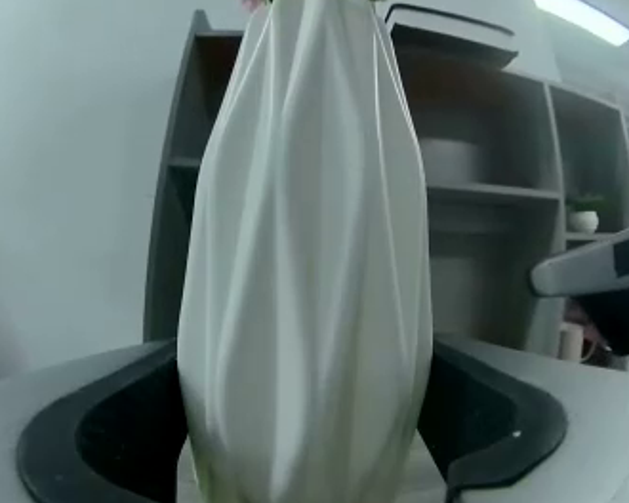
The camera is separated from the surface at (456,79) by 423 mm.
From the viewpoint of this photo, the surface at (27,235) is 450 mm away.
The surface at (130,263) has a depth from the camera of 479 mm.
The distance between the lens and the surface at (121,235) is 475 mm.
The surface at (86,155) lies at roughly 459 mm from the camera.
